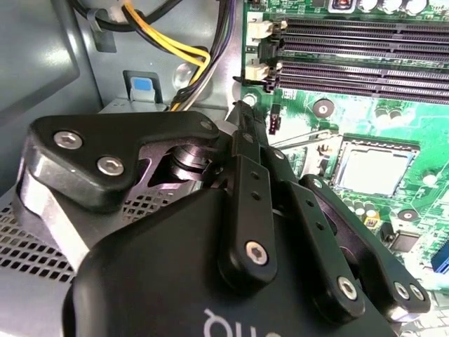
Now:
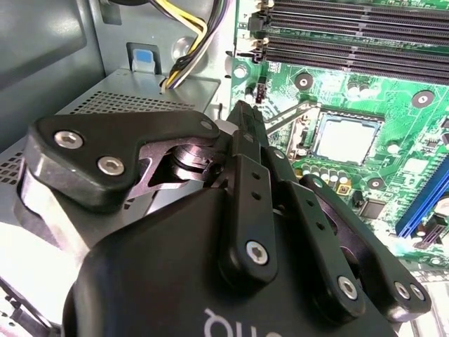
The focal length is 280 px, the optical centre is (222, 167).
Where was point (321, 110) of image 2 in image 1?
[344, 139]
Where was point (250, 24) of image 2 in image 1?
[261, 51]
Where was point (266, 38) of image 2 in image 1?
[279, 64]
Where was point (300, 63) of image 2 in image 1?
[319, 89]
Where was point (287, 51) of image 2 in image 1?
[303, 77]
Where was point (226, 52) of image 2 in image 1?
[233, 77]
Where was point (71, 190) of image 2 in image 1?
on the gripper
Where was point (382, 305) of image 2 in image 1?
on the gripper
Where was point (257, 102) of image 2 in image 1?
[270, 133]
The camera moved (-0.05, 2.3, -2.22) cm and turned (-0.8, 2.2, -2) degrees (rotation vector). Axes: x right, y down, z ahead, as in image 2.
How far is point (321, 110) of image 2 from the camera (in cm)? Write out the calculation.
Match in image 1: (344, 139)
Lens distortion: small
Without the rotation = (344, 139) rotated by (0.8, -2.2, 2) degrees = (333, 140)
Parallax in y = 140 - 110 = 30 px
Pixels from centre = 140 - 167 = -27 px
Depth = (focal length · move down - pixels from centre · move ahead) / parallax = (280 · 2.3 - (-27) · (-2.22)) / 30 = (644 - 59.94) / 30 = 584.06 / 30 = 19.5 cm
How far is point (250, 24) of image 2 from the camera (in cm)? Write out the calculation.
Match in image 1: (261, 51)
Lens distortion: small
Without the rotation = (261, 51) rotated by (0.8, -2.2, 2) degrees = (254, 48)
Parallax in y = 48 - 24 = 24 px
Pixels from centre = 48 - 167 = -119 px
Depth = (focal length · move down - pixels from centre · move ahead) / parallax = (280 · 2.3 - (-119) · (-2.22)) / 24 = (644 - 264.18) / 24 = 379.82 / 24 = 15.8 cm
